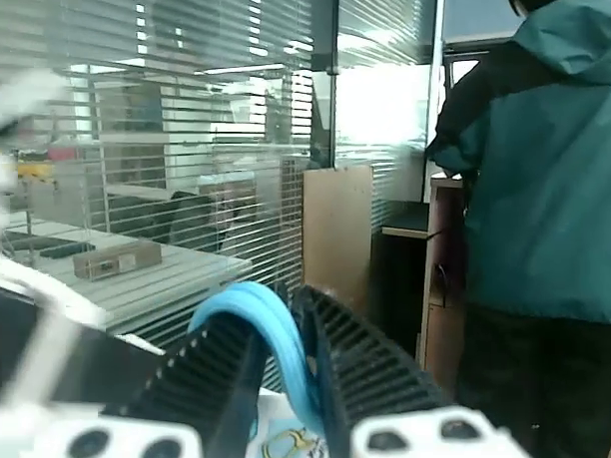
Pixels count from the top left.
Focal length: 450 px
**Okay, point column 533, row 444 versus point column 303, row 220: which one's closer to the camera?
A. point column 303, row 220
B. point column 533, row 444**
B

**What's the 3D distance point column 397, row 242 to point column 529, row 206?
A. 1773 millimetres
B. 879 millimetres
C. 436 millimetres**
B

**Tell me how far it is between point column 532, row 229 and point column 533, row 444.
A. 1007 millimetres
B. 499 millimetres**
B

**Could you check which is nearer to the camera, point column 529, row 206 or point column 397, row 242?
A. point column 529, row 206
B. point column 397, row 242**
A

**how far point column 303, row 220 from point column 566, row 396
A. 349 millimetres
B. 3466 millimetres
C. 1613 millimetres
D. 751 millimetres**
D

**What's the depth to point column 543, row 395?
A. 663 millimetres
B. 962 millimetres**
B

